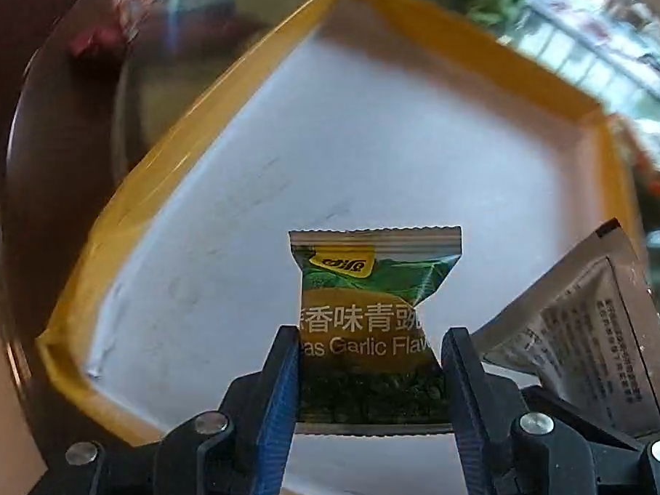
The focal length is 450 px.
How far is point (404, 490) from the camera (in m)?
0.141
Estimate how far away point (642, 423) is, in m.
0.111
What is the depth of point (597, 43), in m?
0.524
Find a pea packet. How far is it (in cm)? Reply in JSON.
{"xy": [372, 375], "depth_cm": 11.1}
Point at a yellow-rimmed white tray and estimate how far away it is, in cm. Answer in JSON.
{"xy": [376, 110], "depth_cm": 25.8}
